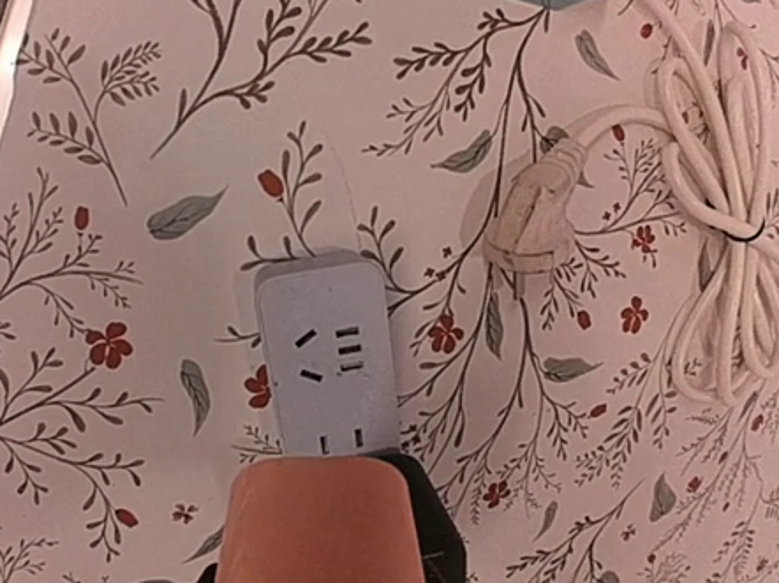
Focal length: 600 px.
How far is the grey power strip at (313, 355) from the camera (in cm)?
20.5
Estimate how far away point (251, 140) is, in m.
0.209
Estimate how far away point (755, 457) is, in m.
0.291
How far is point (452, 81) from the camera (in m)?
0.214
